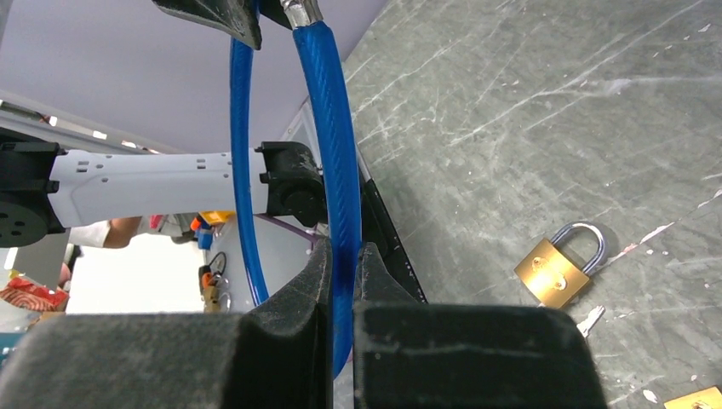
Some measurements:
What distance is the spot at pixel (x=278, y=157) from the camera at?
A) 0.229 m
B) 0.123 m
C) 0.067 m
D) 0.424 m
D)
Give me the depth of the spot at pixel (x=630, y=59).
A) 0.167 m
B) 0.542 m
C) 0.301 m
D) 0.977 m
C)
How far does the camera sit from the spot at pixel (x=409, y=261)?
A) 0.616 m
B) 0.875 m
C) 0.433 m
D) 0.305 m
C)
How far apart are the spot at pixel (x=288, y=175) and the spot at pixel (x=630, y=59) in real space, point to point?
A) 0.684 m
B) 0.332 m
B)
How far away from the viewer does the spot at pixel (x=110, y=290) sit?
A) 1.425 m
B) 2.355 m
B)
